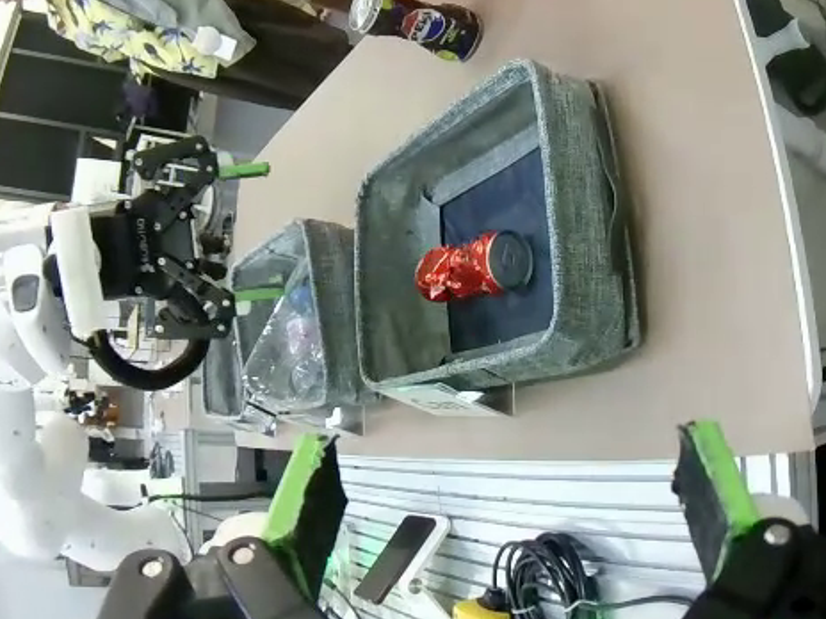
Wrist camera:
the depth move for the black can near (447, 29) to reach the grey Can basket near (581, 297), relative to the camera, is closer
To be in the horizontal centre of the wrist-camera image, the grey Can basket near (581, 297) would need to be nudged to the left.
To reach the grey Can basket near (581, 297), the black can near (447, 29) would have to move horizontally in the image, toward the right.
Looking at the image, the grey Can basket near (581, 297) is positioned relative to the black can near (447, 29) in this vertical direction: down.
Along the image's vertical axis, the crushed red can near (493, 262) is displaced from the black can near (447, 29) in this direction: down.
